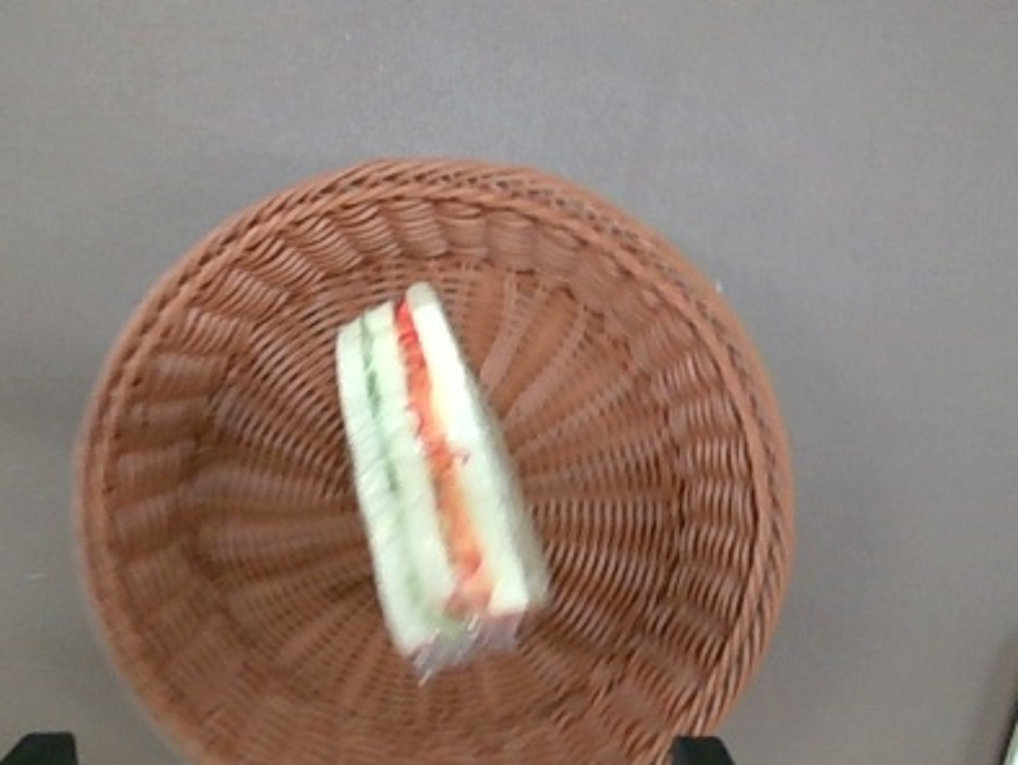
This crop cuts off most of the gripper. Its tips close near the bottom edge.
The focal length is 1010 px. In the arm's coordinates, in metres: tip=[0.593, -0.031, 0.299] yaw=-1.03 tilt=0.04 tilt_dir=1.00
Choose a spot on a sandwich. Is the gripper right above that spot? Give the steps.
Sandwich: at (437, 476)
Going straight down, the gripper lands at: (429, 511)
Gap right in the picture ≈ 0.003 m
Gap up in the picture ≈ 0.010 m
Picture right, in the arm's axes = (cos(yaw), sin(yaw)) = (cos(-1.03), sin(-1.03)) = (0.515, -0.857)
Picture up, in the arm's axes = (-sin(yaw), cos(yaw)) = (0.857, 0.515)
Move = gap right · picture right + gap up · picture up = 0.003 · (0.515, -0.857) + 0.010 · (0.857, 0.515) = (0.010, 0.003) m
New position = tip + move = (0.593, -0.031) + (0.010, 0.003) = (0.603, -0.028) m
Length of the move = √(0.010² + 0.003²) = 0.010 m
Lined up (within 0.02 m)? 0.010 < 0.02, so yes
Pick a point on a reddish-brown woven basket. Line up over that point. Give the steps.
Reddish-brown woven basket: at (166, 649)
Going straight down, the gripper lands at: (429, 511)
Gap right in the picture ≈ -0.118 m
Gap up in the picture ≈ -0.076 m
Picture right, in the arm's axes = (cos(yaw), sin(yaw)) = (cos(-1.03), sin(-1.03)) = (0.515, -0.857)
Picture up, in the arm's axes = (-sin(yaw), cos(yaw)) = (0.857, 0.515)
Move = gap right · picture right + gap up · picture up = -0.118 · (0.515, -0.857) + (-0.076) · (0.857, 0.515) = (-0.126, 0.062) m
New position = tip + move = (0.593, -0.031) + (-0.126, 0.062) = (0.467, 0.031) m
Length of the move = √((-0.126)² + 0.062²) = 0.140 m
Already lined up (within 0.02 m)? 0.140 ≥ 0.02, so no
